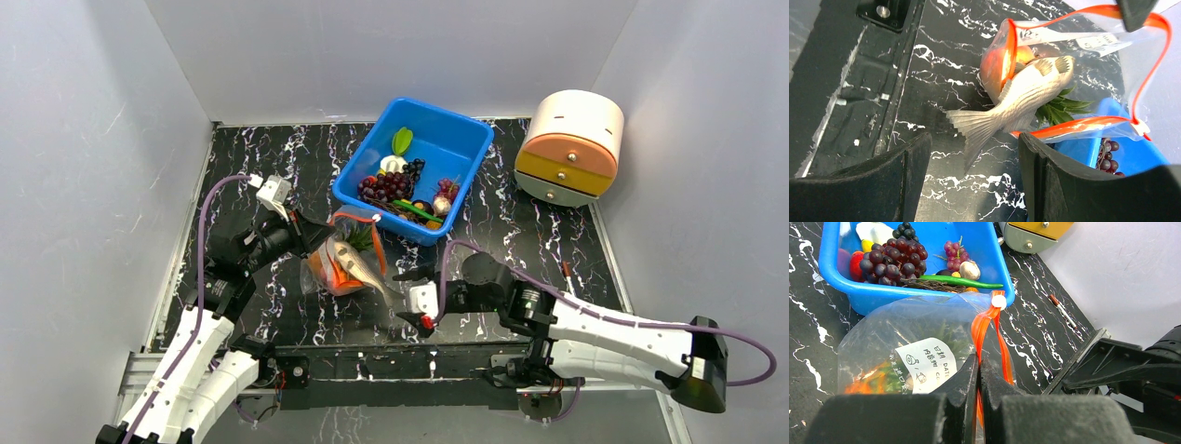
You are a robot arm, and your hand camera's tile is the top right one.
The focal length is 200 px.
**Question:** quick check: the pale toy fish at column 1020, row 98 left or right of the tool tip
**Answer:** right

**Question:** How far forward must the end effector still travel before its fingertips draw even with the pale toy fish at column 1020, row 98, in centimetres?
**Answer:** roughly 5.3 cm

